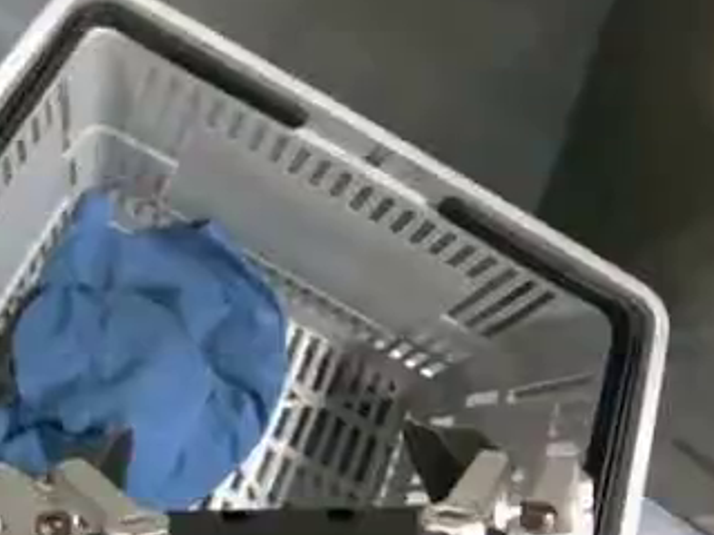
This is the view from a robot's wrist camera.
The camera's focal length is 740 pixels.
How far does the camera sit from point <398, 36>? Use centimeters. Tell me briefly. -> It's about 78 centimetres away.
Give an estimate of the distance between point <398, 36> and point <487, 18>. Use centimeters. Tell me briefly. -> My estimate is 12 centimetres.
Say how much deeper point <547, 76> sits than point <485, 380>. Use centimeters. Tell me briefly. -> Around 25 centimetres deeper.
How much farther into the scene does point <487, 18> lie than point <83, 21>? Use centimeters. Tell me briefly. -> 40 centimetres, approximately.
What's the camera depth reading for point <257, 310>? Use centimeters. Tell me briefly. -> That's 55 centimetres.
